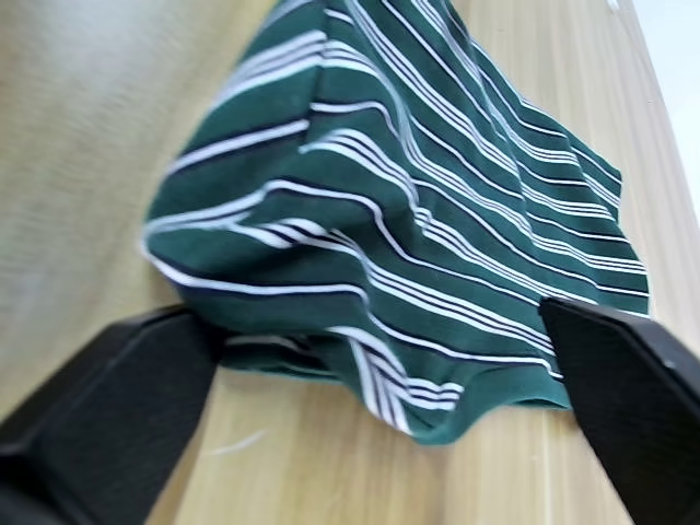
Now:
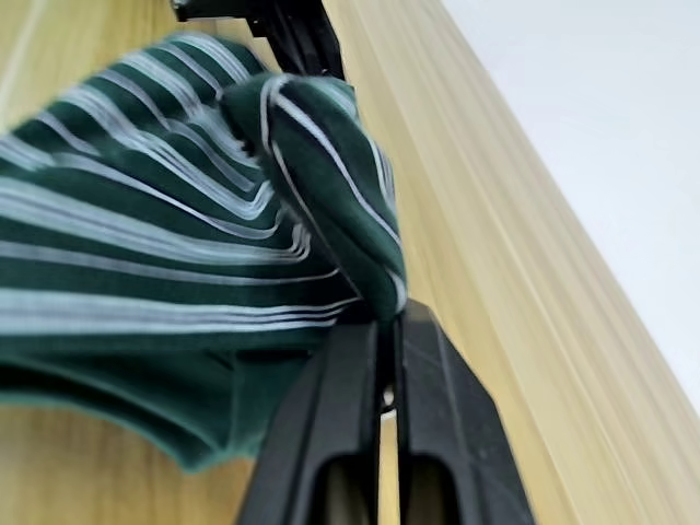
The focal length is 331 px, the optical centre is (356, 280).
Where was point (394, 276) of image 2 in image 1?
moved
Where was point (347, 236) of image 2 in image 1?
moved
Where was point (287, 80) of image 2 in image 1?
moved
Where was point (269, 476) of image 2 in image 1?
on the gripper
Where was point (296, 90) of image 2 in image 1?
moved
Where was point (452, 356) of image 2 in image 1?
on the gripper
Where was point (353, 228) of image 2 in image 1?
moved
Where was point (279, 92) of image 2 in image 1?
moved
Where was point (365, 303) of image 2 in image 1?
on the gripper
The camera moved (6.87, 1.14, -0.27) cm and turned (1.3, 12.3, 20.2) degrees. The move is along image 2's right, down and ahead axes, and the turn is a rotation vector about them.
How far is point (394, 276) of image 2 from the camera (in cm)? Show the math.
Match in image 1: it moved, so can't triangulate
Depth ≈ 8.3 cm
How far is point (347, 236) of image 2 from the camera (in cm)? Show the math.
Match in image 1: it moved, so can't triangulate
Depth ≈ 8.3 cm
